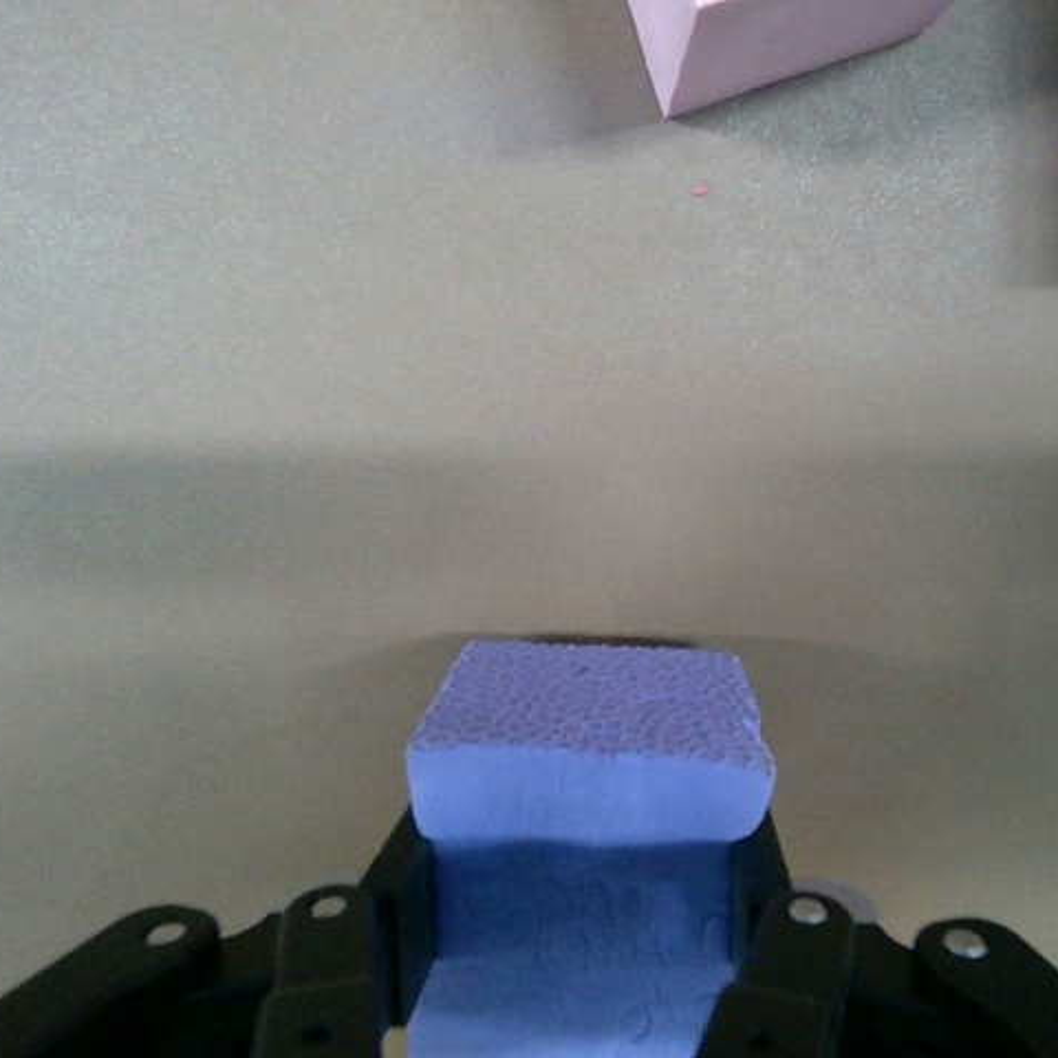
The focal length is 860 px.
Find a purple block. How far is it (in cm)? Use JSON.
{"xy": [545, 743], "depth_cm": 13.0}
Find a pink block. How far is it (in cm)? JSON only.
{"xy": [713, 49], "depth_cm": 14.3}
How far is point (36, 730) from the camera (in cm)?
20.3
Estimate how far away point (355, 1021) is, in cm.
8.7
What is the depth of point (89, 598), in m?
0.197
